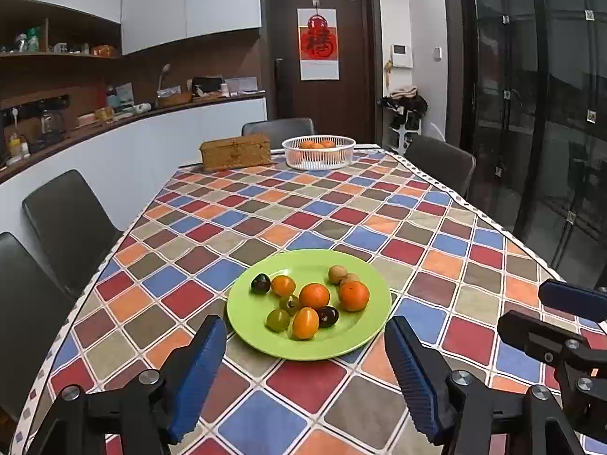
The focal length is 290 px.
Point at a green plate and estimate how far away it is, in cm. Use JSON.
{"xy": [307, 266], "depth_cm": 45.1}
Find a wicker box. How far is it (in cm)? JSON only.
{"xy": [249, 150], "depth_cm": 98.0}
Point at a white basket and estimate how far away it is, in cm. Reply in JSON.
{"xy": [325, 159], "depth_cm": 91.1}
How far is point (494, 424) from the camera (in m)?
0.062
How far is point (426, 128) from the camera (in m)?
2.019
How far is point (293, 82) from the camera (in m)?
2.144
